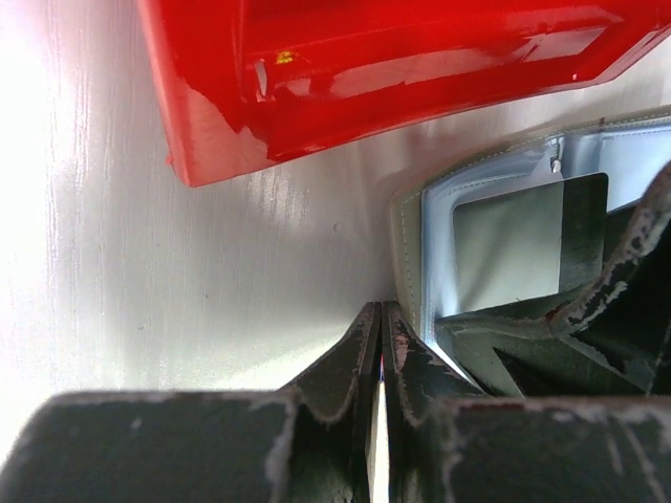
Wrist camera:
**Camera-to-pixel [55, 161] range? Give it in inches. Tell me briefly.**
Roughly 3.9 inches.

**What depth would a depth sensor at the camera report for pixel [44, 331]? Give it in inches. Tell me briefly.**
4.3 inches or so.

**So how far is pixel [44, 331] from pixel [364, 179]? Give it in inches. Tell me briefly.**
approx 3.4 inches

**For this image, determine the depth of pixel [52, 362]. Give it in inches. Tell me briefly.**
Close to 4.4 inches.

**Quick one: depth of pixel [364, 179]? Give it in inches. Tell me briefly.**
Estimated at 5.2 inches.

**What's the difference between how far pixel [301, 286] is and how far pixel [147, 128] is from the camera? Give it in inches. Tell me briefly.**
About 1.2 inches further away.

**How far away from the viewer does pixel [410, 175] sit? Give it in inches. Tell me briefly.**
Approximately 5.5 inches.

